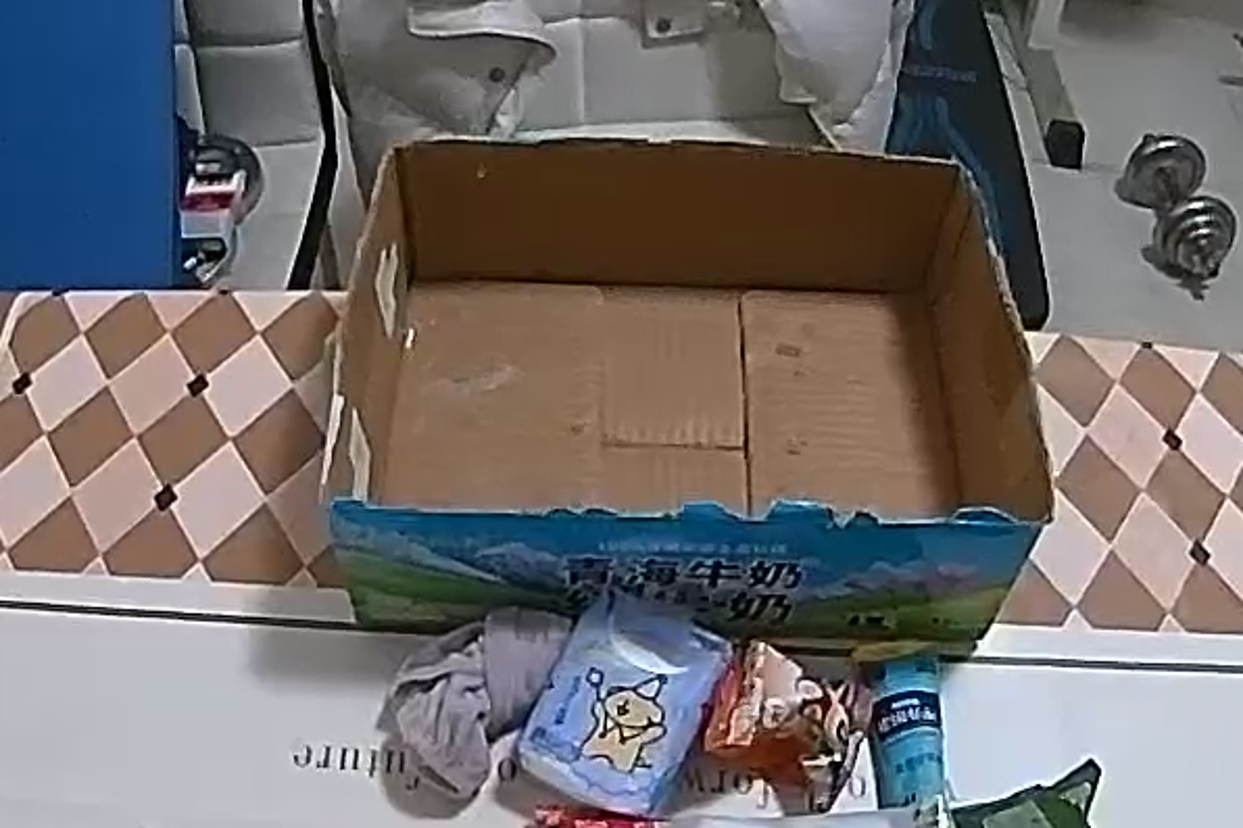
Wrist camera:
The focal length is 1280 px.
If this photo were cut into a left photo and a right photo, which one, left or right, would the blue tube mostly fit into? right
Suppose another picture is butted against this photo's right edge. Is the blue tube nearer that shared border than the opposite edge? yes
